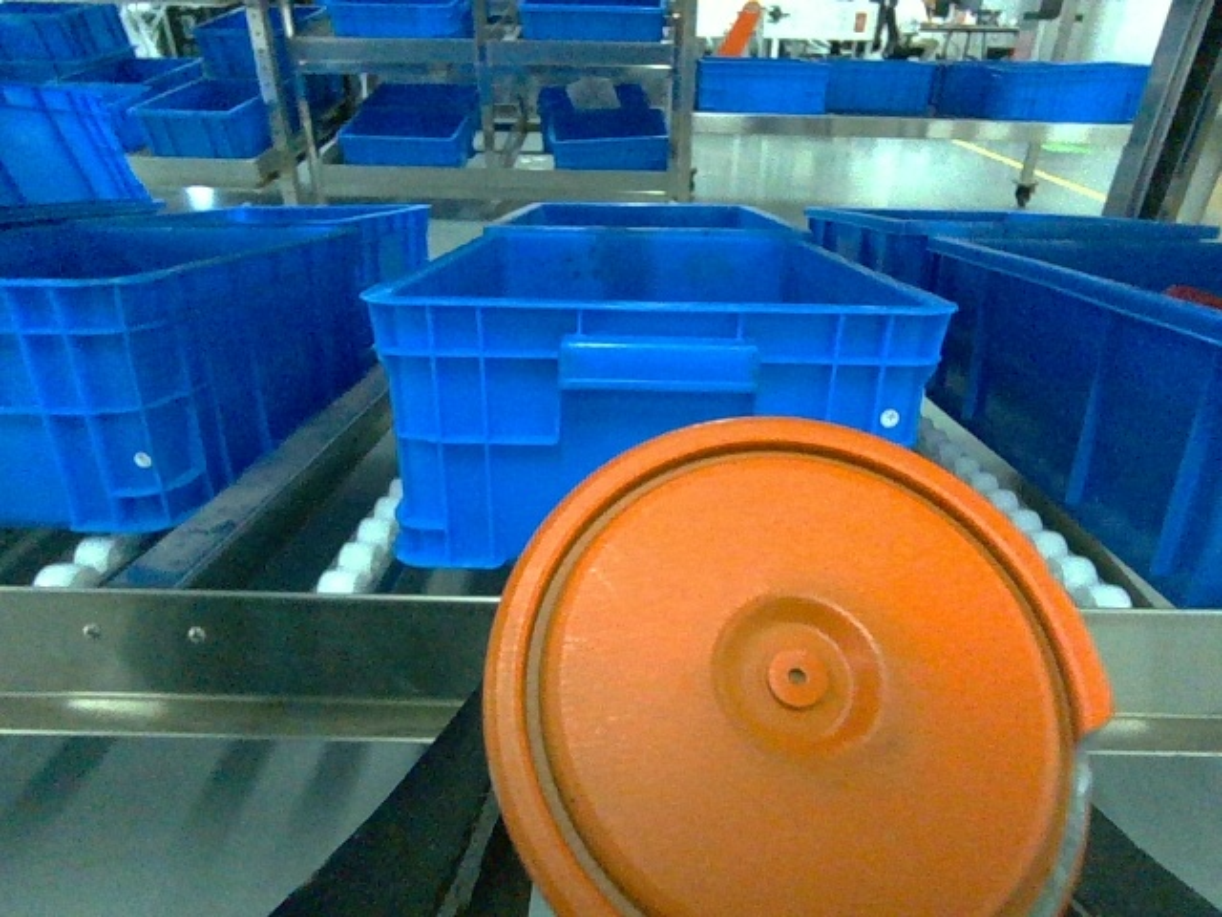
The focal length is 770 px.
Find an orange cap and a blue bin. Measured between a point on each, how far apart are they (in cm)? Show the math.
Orange cap: at (791, 682), depth ~ 6.3 cm
Blue bin: at (541, 352), depth ~ 39.9 cm
Gap in the image plane ~ 10.0 cm
Depth gap = 39.9 - 6.3 = 33.6 cm
Straight-line distance = sqrt(gap in the image plane**2 + depth gap**2) = sqrt(10.0**2 + 33.6**2) = 35.1 cm
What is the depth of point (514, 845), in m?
0.06
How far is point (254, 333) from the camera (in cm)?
58.6
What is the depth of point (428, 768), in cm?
6.7
